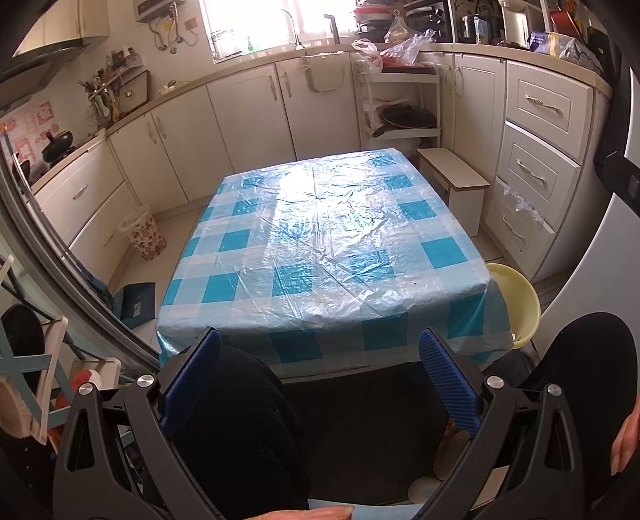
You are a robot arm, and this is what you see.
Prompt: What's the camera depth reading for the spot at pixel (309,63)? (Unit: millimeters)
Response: 832mm

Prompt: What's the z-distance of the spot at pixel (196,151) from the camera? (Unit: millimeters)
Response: 1179mm

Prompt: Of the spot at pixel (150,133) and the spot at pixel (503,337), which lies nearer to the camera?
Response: the spot at pixel (503,337)

